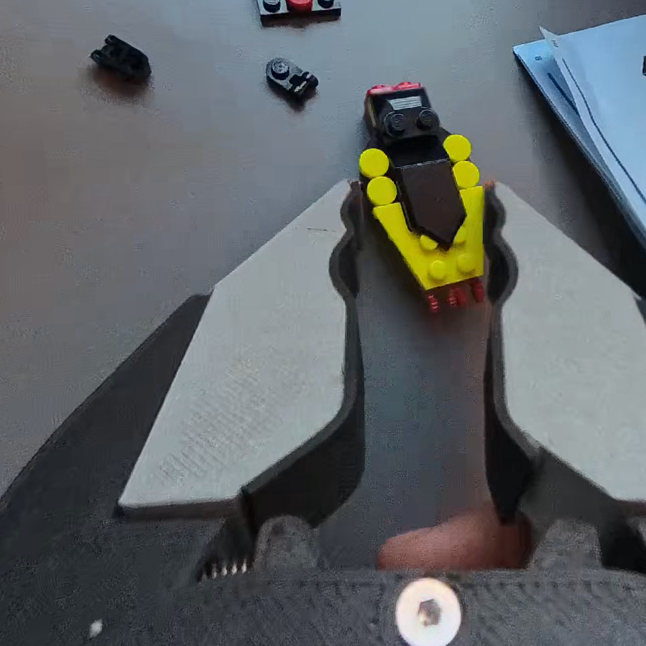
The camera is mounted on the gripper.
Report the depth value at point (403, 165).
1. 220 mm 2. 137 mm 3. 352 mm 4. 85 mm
2. 137 mm
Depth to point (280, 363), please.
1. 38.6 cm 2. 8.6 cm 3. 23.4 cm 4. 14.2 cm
2. 8.6 cm
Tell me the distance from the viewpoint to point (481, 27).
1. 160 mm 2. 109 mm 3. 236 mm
1. 160 mm
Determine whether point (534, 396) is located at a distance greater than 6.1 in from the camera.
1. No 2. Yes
1. No
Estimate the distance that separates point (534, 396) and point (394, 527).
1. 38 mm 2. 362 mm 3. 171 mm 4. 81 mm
4. 81 mm
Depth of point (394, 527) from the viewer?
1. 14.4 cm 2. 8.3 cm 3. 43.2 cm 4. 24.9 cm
1. 14.4 cm
